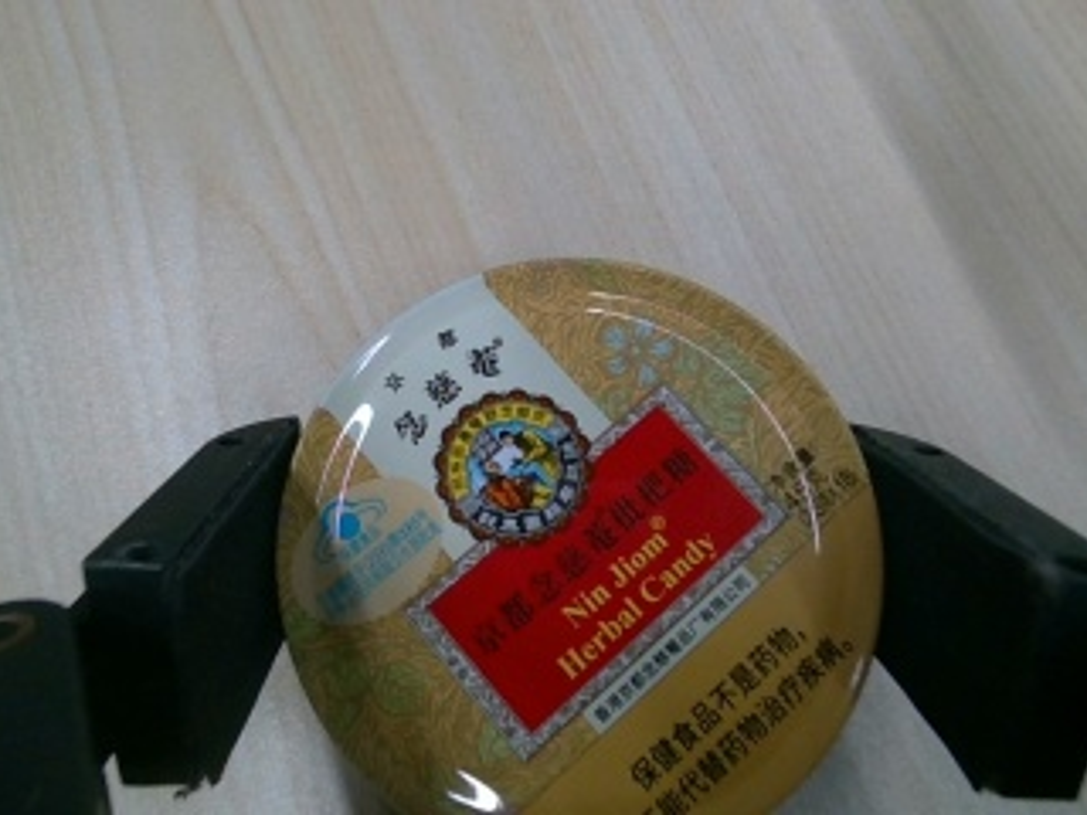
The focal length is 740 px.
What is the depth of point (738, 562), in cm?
7.3
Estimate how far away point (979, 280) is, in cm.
11.5
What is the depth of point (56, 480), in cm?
11.3
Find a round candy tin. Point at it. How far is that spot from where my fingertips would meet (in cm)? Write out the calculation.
Where the fingertips would meet: pixel (549, 450), depth ≈ 11.2 cm
Round candy tin: pixel (579, 562), depth ≈ 7.3 cm
Forward = object depth - fingertip depth = 7.3 - 11.2 = -3.9 cm
Right of the fingertips ≈ 0.0 cm
Down from the fingertips ≈ 0.9 cm
Distance = √(forward² + right² + down²) = √((-3.9)² + 0.0² + 0.9²) = 4.0 cm
